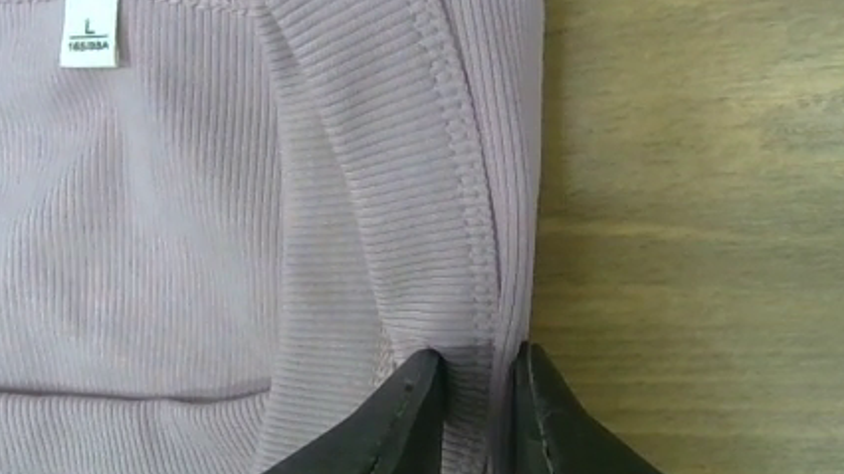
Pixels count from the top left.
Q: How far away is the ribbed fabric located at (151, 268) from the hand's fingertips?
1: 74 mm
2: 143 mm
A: 1
